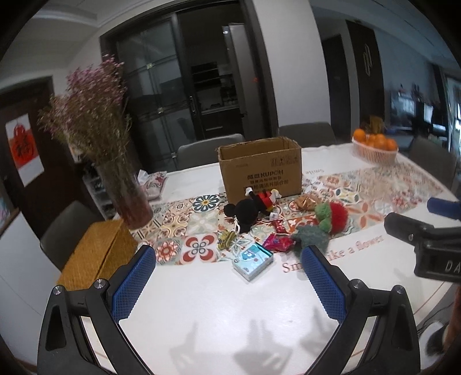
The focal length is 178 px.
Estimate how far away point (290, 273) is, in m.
0.317
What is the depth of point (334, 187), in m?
0.521
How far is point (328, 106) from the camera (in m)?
1.417
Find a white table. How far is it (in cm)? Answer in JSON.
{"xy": [219, 311], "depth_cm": 27.8}
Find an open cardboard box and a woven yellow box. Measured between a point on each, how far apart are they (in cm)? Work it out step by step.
Open cardboard box: pixel (261, 168), depth ≈ 47.2 cm
Woven yellow box: pixel (98, 254), depth ≈ 32.4 cm
Offset across the image ≈ 45.4 cm
Depth offset = 47.2 − 32.4 = 14.8 cm
Distance = √(offset across the image² + depth offset²) = √(45.4² + 14.8²) = 47.8 cm
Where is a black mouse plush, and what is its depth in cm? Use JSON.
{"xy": [253, 208], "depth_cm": 44.4}
